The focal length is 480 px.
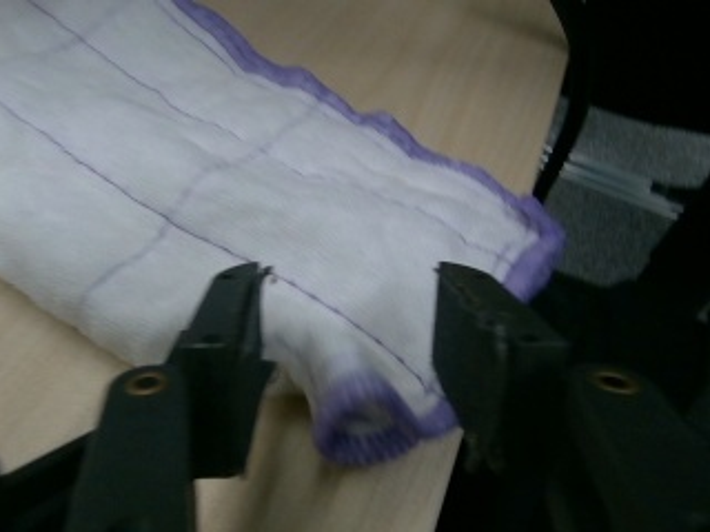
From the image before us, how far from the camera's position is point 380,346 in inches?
4.83

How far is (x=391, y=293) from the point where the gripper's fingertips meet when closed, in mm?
21

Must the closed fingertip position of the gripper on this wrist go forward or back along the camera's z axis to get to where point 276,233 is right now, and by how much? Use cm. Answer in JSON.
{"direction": "forward", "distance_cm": 2.9}

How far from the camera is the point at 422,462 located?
0.389ft

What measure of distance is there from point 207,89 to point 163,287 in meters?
0.10

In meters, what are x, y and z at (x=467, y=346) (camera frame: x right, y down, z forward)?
(0.019, 0.014, 0.085)

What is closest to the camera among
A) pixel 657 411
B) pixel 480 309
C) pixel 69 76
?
pixel 657 411

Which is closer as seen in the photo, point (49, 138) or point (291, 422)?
point (291, 422)

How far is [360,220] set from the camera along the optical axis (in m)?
0.15

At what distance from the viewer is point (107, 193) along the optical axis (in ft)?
0.47

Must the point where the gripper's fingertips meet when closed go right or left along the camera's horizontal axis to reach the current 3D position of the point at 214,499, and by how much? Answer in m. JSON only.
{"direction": "left", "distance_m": 0.030}

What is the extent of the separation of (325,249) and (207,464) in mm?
82

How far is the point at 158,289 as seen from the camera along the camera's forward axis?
0.12 metres

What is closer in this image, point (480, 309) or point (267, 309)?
point (480, 309)

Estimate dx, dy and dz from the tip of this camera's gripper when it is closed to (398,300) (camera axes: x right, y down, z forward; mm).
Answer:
(12, 2, 17)

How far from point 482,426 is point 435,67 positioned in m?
0.17

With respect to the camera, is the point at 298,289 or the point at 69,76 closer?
the point at 298,289

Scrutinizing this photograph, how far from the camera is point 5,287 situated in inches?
4.82

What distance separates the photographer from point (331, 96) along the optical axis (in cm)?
18.6

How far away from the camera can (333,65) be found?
20.2cm

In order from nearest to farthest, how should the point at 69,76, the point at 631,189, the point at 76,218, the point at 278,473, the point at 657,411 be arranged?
the point at 657,411, the point at 278,473, the point at 76,218, the point at 69,76, the point at 631,189

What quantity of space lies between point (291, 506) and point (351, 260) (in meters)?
0.07

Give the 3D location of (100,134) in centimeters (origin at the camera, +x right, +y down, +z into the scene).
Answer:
(-8.7, -4.5, 15.7)

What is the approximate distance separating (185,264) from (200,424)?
0.234ft

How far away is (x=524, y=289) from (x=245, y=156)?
0.328 ft

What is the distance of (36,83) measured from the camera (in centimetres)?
16.6

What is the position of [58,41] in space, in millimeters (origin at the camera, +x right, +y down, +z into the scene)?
(-118, -90, 181)
